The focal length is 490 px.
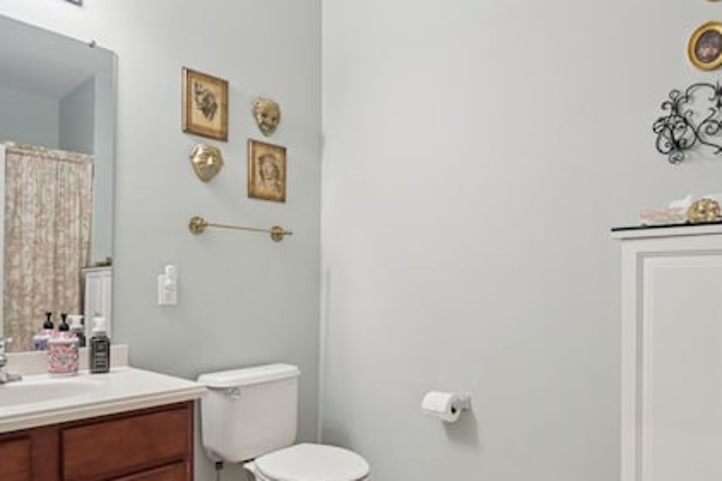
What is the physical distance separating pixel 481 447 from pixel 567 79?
1505mm

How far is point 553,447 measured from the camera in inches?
68.7

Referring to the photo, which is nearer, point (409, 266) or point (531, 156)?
point (531, 156)

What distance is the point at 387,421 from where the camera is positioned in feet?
7.66

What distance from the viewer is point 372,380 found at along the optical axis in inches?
95.4

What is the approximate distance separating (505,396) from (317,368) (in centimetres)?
112

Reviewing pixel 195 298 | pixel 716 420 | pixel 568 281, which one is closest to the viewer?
pixel 716 420

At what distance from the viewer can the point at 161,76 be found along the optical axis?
7.27 ft

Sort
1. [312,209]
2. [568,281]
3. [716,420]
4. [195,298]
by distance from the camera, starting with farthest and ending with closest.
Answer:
[312,209]
[195,298]
[568,281]
[716,420]

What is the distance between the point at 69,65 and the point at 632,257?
80.2 inches

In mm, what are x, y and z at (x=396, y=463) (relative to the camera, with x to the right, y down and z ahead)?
(172, 1077, 2277)

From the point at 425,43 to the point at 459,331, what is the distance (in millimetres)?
1330

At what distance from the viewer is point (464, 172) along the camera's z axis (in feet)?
7.02

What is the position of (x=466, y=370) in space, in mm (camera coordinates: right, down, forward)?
(460, 566, 2055)

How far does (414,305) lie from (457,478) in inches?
31.1

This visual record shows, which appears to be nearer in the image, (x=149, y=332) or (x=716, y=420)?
(x=716, y=420)

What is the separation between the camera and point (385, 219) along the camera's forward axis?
2.43m

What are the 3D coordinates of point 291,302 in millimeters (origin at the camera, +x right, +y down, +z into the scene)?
(-350, 329, 2587)

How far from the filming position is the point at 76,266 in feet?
6.31

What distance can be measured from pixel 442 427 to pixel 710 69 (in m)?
1.67

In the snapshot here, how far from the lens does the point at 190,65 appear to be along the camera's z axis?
2305 mm

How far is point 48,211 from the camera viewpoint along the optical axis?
1.89 metres
